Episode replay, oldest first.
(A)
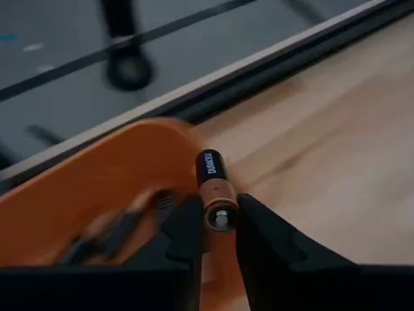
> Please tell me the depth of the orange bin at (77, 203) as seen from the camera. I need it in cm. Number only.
16.0
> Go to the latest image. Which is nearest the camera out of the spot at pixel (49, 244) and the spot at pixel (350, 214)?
spot at pixel (49, 244)
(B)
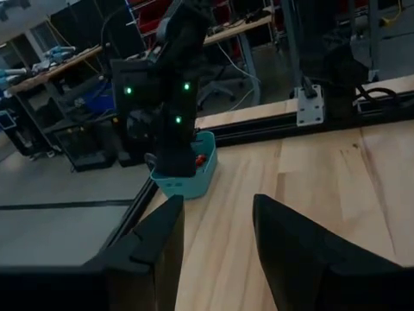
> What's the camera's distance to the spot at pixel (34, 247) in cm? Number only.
205.3
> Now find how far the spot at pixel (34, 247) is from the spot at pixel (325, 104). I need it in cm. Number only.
231.0
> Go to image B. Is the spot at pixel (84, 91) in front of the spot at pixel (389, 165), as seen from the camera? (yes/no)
No.
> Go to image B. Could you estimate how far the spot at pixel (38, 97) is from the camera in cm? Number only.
337.1
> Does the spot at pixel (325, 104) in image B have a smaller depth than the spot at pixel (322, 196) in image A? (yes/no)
No.
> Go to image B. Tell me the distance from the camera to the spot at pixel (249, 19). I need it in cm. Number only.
247.7
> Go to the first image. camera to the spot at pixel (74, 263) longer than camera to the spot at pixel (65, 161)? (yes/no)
Yes.
